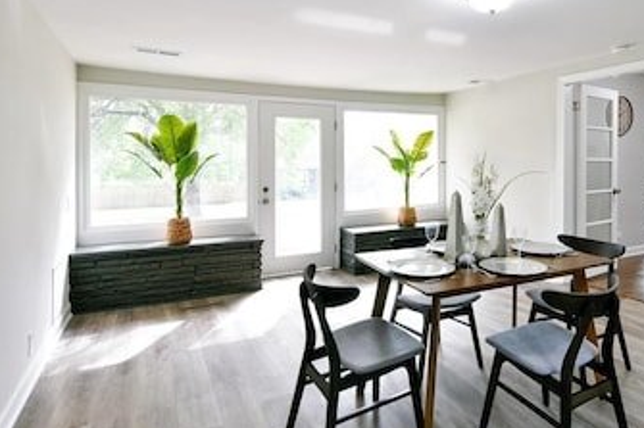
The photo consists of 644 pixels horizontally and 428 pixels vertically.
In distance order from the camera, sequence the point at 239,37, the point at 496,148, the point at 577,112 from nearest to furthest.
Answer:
the point at 239,37 < the point at 577,112 < the point at 496,148

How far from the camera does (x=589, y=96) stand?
4352 millimetres

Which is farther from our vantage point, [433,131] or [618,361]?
[433,131]

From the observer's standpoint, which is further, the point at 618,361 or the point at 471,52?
the point at 471,52

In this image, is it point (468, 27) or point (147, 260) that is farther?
point (147, 260)

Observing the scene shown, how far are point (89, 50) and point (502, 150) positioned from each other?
4239 mm

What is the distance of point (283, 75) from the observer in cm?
500

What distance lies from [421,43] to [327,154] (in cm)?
235

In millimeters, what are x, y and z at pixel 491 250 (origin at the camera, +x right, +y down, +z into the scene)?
(993, 206, 2483)

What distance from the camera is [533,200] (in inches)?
185

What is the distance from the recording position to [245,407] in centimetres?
269

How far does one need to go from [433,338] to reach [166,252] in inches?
131

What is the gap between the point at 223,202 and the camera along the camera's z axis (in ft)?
17.7

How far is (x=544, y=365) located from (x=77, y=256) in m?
3.99

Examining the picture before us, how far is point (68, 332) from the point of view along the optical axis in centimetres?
405

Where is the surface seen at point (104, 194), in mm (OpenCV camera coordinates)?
(-2043, -220, 5031)

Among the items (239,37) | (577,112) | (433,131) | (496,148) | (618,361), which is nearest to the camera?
(618,361)

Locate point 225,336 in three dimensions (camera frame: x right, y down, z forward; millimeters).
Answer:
(-660, 922, 3755)

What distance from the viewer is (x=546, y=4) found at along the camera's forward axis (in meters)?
2.58

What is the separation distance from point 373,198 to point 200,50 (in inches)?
113

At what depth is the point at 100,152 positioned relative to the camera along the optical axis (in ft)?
16.3

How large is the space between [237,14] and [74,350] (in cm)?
261

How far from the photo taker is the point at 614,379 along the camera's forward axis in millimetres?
1845
